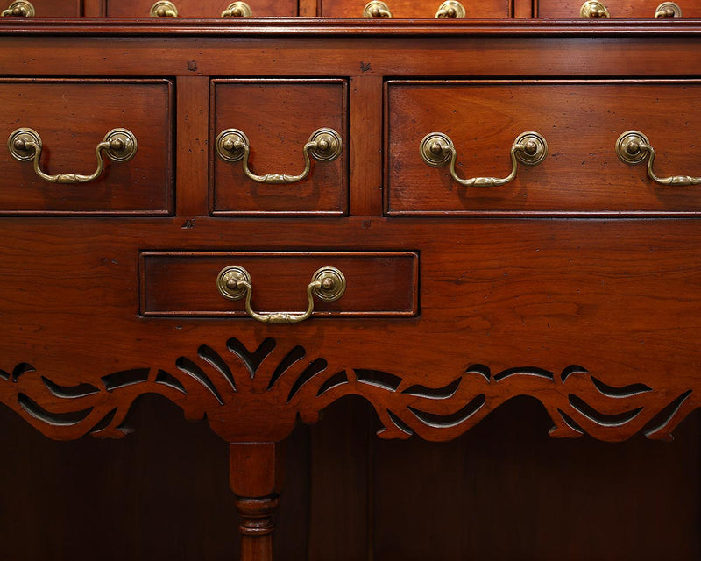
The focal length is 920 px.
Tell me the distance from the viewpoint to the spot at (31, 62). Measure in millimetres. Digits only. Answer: 829
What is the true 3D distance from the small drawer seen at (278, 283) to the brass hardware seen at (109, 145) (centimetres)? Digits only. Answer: 19
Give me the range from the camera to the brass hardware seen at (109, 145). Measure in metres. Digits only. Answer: 0.82
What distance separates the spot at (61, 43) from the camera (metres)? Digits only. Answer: 0.83
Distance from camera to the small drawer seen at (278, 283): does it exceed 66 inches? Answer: no
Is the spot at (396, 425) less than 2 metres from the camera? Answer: yes
